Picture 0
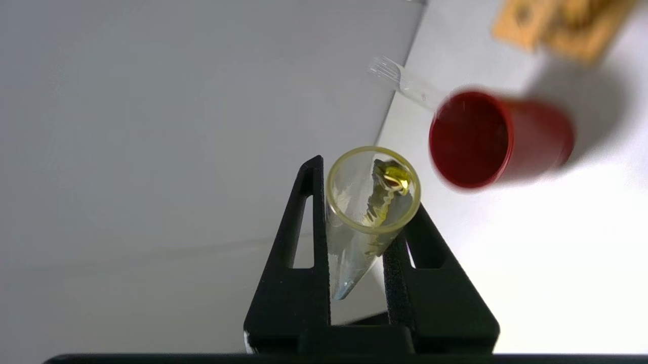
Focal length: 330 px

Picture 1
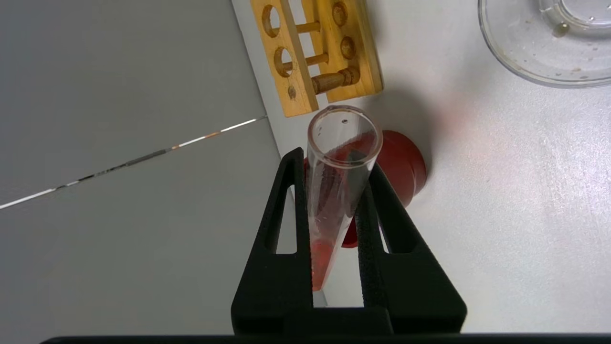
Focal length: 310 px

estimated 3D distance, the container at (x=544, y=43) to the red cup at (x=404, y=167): 4.7 in
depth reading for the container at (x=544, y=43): 6.9 in
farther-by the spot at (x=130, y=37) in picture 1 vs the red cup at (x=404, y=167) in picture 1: 3.9 in
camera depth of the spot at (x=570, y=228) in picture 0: 10.9 in
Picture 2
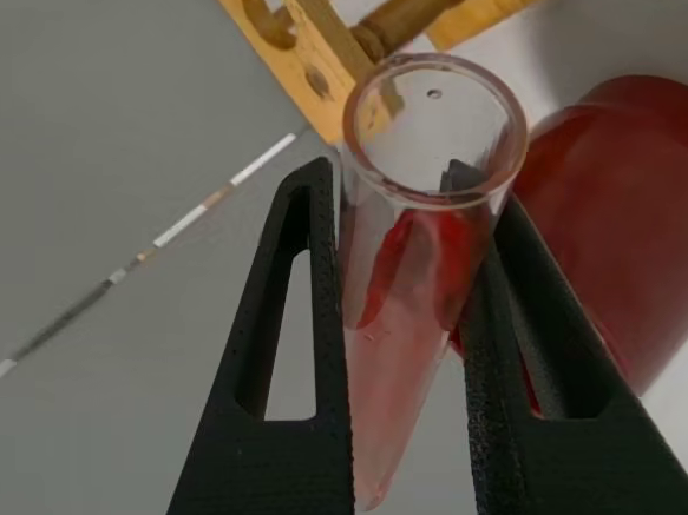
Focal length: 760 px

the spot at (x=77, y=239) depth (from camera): 15.3 in
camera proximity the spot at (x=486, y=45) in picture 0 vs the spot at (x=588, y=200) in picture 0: the spot at (x=588, y=200) in picture 0
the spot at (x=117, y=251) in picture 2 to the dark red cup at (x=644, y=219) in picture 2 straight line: 10.8 in
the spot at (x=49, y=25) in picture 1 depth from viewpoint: 12.4 in
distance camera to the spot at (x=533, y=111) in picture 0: 10.0 in
